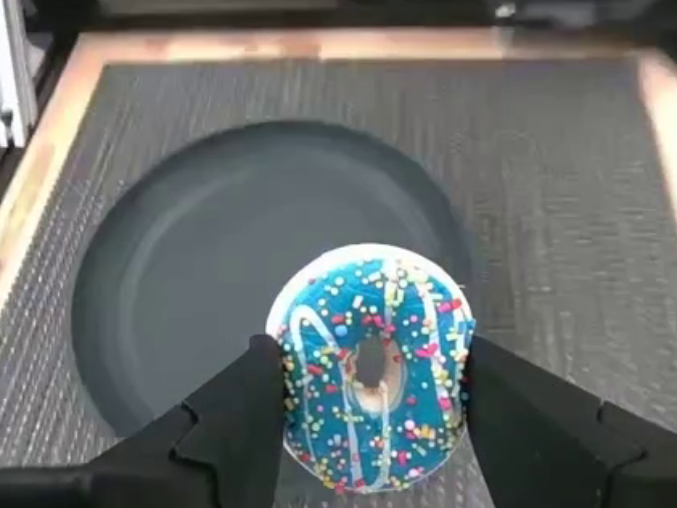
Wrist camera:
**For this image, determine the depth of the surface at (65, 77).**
354 mm

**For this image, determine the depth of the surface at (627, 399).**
229 mm

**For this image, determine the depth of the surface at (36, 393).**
247 mm

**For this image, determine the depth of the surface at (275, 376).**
90 mm

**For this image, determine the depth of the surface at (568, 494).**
68 mm

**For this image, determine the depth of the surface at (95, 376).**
230 mm

